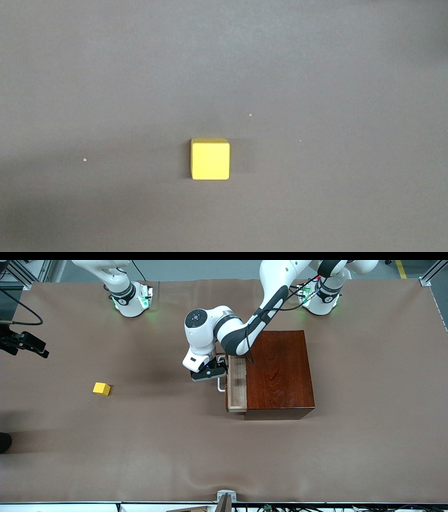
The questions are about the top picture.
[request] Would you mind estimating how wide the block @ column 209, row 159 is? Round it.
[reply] Probably around 5 centimeters.
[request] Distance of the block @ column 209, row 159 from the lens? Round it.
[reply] I'd say 57 centimeters.
